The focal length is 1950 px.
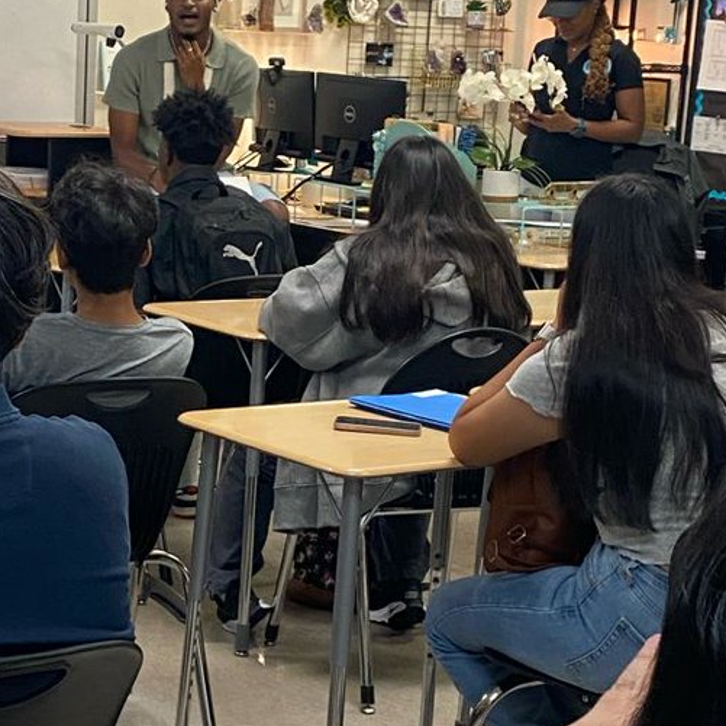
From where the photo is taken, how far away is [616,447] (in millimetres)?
2825

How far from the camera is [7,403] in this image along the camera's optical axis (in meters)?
2.02

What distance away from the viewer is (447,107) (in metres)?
8.29

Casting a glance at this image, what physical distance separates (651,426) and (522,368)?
0.75 feet

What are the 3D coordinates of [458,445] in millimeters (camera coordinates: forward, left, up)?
(3035, -147, -128)

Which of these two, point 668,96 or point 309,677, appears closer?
point 309,677

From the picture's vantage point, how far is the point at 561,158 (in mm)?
7331

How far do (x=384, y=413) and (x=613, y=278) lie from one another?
2.43 ft

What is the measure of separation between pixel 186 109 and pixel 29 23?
7.32ft

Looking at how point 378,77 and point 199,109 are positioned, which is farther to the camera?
point 378,77

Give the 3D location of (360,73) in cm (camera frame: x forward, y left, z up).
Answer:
(800, 1, 119)

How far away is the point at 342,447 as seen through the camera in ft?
10.5

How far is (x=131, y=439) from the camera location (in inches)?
127

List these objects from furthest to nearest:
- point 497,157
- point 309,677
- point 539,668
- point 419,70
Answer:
point 419,70 → point 497,157 → point 309,677 → point 539,668

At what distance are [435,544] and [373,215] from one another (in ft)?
2.39

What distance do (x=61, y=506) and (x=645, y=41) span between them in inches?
269

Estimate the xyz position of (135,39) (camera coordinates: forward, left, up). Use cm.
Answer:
(705, 83, 118)

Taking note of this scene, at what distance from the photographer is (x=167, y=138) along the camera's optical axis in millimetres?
4974

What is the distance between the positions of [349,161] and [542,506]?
356cm

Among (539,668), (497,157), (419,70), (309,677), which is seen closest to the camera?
(539,668)

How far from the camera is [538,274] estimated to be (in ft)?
19.3

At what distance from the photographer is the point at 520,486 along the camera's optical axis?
3090 millimetres

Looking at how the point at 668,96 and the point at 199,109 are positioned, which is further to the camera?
the point at 668,96
